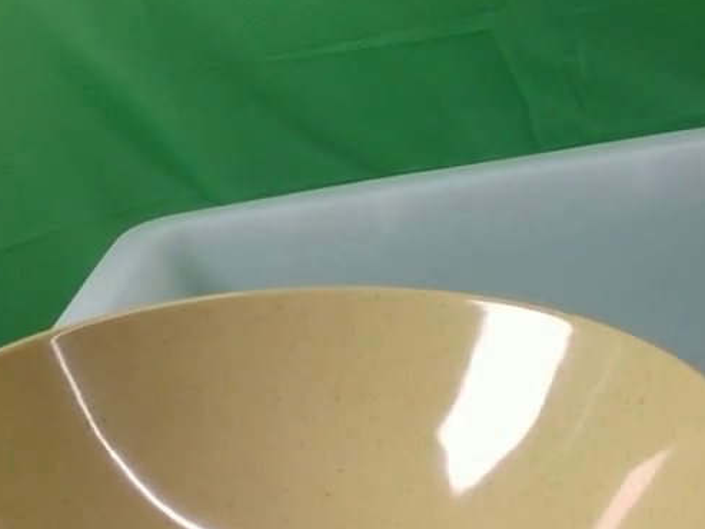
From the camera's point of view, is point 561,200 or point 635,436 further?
point 561,200

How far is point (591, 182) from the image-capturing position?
0.632m

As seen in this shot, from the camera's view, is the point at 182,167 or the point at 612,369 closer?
the point at 612,369

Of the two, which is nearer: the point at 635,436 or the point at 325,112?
the point at 635,436

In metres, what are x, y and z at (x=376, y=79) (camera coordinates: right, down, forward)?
(0.013, -0.101, 0.707)

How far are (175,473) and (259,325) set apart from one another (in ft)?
0.190

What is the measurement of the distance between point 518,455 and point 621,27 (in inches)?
14.27

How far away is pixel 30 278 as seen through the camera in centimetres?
77.0

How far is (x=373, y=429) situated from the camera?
1.339 feet

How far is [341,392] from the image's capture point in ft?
1.362

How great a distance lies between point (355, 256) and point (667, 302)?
0.160 metres

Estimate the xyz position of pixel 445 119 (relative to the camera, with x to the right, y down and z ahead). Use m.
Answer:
(0.051, -0.080, 0.712)

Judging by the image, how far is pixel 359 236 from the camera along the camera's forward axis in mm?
662

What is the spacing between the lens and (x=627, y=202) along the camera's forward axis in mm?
631

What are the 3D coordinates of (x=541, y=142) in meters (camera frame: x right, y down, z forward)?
(0.105, -0.068, 0.713)

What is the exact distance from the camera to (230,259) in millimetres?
679

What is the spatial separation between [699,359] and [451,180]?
0.511 feet

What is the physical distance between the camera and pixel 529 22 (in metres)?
0.687

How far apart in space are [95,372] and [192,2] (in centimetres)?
35.5

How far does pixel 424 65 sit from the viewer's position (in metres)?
0.701

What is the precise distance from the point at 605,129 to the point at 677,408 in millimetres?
374
